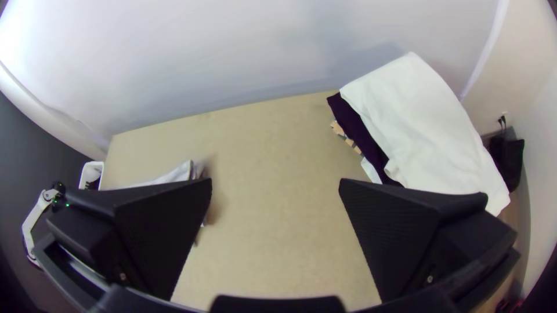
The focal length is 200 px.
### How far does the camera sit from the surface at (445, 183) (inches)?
7.4

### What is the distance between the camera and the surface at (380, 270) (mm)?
61

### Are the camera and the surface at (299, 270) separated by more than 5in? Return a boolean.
true

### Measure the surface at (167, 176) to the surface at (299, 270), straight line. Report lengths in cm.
39.5

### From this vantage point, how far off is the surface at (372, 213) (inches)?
2.9

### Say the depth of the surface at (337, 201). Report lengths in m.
0.327

